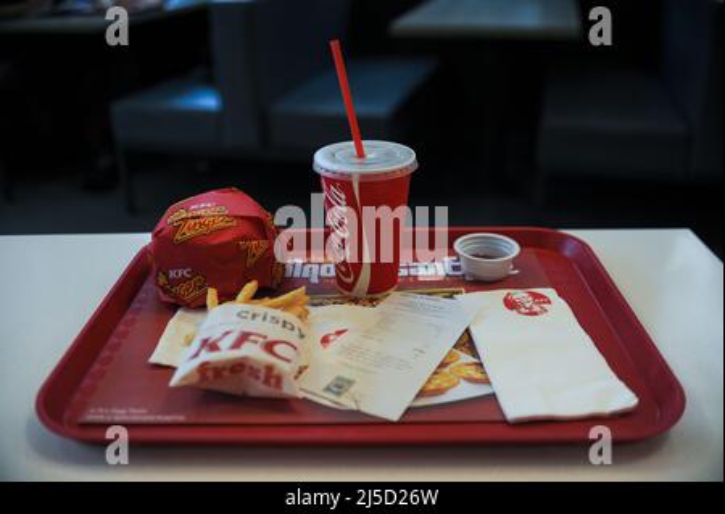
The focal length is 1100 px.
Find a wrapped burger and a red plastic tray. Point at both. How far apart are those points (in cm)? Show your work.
Wrapped burger: pixel (213, 247), depth ~ 85.5 cm
Red plastic tray: pixel (303, 421), depth ~ 74.4 cm
Offset in the image plane ~ 14.0 cm
Depth offset = 85.5 - 74.4 = 11.1 cm
Total distance = sqrt(offset in the image plane**2 + depth offset**2) = sqrt(14.0**2 + 11.1**2) = 17.9 cm
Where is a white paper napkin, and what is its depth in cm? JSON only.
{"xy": [543, 358], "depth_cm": 79.6}
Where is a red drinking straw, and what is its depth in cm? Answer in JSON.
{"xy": [347, 97], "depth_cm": 88.2}
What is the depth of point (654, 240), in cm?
101.4
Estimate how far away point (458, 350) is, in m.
0.810
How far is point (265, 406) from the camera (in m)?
0.755
